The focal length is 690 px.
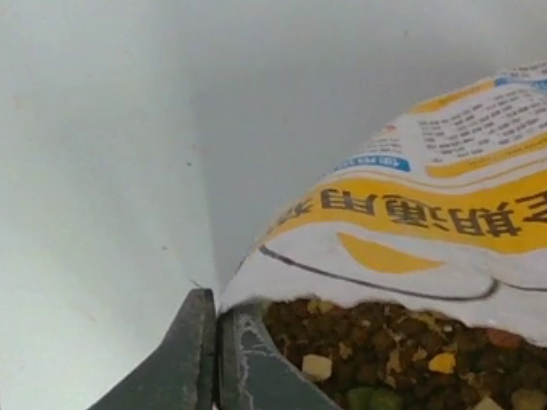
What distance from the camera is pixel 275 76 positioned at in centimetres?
43.0

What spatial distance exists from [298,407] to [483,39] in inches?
14.26

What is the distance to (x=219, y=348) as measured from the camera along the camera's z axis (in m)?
0.108

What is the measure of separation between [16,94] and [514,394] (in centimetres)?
36.3

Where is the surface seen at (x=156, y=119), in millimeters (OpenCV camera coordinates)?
(-76, -55, 448)

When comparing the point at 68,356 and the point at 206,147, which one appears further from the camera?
the point at 68,356

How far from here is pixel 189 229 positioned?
1.479ft

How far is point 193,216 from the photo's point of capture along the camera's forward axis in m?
0.449

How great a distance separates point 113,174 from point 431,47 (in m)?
0.216

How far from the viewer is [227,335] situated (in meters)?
0.113

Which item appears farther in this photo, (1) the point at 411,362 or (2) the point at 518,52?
(2) the point at 518,52

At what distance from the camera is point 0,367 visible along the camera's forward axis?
0.489m

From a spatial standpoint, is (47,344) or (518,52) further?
(47,344)

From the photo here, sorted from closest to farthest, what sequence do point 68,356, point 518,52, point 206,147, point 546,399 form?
point 546,399 → point 518,52 → point 206,147 → point 68,356

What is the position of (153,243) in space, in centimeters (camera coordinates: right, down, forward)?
(-8.0, 2.6, 45.6)

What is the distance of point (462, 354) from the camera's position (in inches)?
10.74

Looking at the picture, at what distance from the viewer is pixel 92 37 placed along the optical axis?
0.450 metres

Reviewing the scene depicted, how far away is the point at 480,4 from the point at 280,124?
0.439ft

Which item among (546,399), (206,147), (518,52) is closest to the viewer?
(546,399)

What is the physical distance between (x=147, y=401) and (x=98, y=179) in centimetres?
39.0

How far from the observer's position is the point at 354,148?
16.76 inches

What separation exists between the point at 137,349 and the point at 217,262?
86 mm

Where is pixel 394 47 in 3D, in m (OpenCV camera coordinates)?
(0.071, -0.093, 0.415)
